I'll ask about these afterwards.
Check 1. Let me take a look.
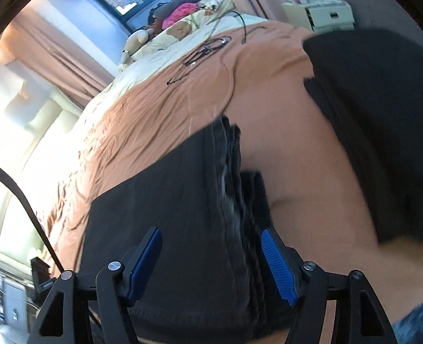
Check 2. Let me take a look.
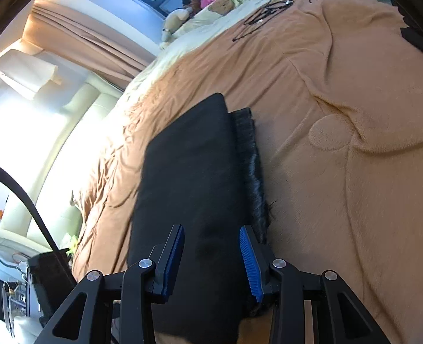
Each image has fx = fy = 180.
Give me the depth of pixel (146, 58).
Its depth is about 1.328 m.

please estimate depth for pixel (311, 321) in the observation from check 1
That's 0.038 m.

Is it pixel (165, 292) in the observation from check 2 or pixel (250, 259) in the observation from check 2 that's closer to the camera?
Pixel (165, 292) in the observation from check 2 is closer.

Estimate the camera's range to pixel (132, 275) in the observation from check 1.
Depth: 0.065 m.

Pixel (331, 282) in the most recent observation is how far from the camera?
Roughly 0.055 m.

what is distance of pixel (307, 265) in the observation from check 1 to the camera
Its depth is about 0.069 m.

